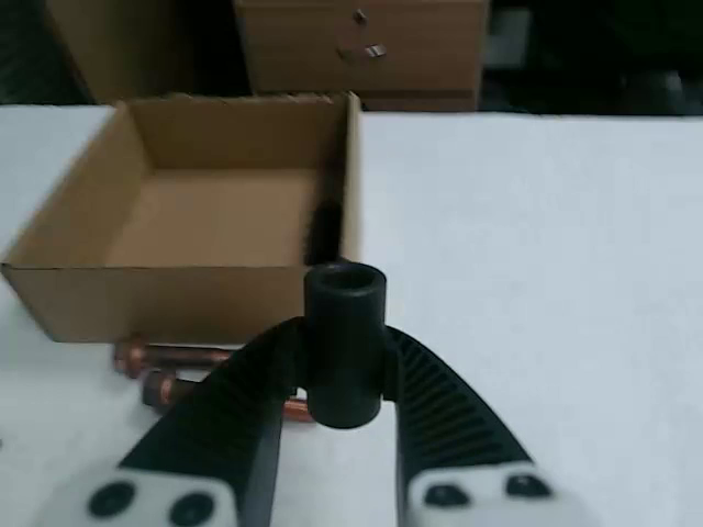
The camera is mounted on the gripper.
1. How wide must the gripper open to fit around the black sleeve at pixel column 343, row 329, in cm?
2.0 cm
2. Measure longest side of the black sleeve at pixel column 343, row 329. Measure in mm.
41 mm
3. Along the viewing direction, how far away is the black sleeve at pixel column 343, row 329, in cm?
11.2 cm
